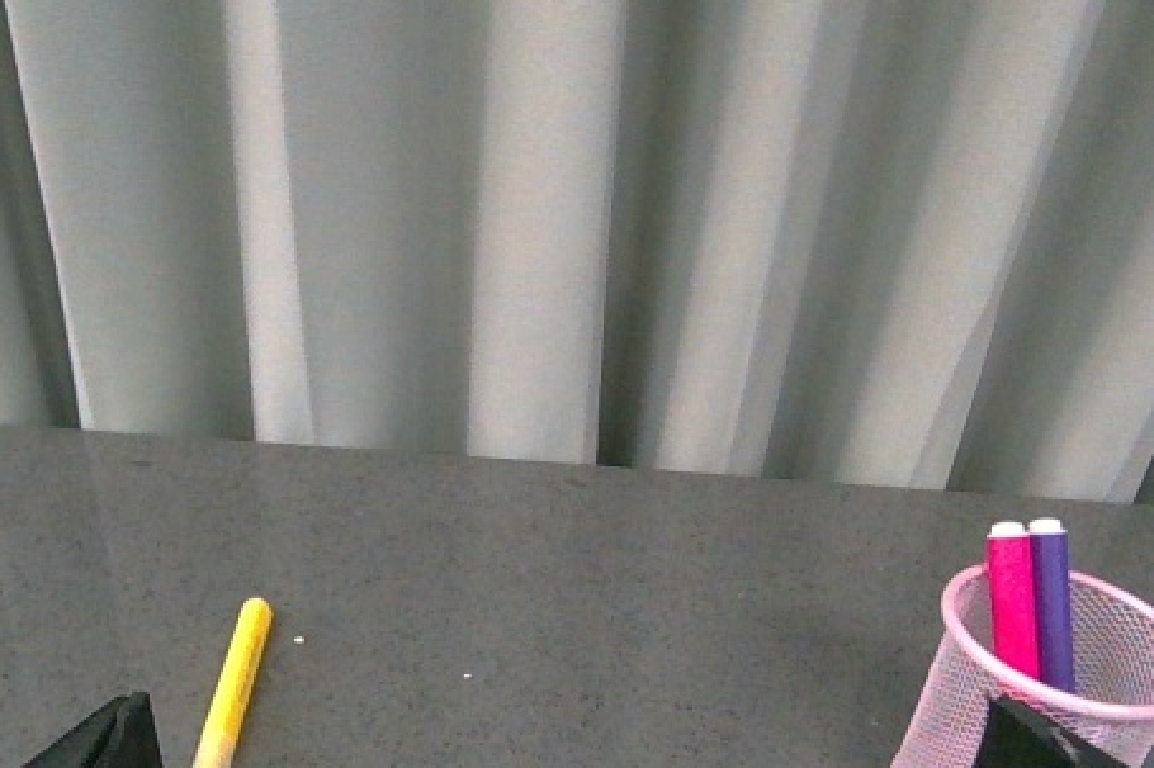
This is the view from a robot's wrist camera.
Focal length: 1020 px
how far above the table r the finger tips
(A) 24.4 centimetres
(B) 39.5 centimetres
A
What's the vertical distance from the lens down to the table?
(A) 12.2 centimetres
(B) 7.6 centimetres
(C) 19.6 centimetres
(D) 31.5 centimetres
D
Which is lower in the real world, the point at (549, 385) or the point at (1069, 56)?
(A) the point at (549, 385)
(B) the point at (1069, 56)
A
